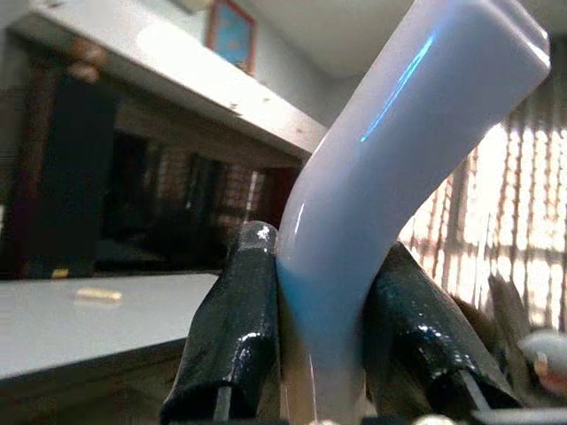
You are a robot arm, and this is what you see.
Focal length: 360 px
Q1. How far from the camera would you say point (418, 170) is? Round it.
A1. approximately 6 cm

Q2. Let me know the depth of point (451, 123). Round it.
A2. approximately 6 cm

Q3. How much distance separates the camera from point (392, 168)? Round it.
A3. approximately 6 cm

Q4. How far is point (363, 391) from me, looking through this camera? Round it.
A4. approximately 8 cm

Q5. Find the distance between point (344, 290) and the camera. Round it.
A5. approximately 7 cm

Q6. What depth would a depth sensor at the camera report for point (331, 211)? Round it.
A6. approximately 6 cm

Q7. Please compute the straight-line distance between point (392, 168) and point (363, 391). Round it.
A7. approximately 5 cm

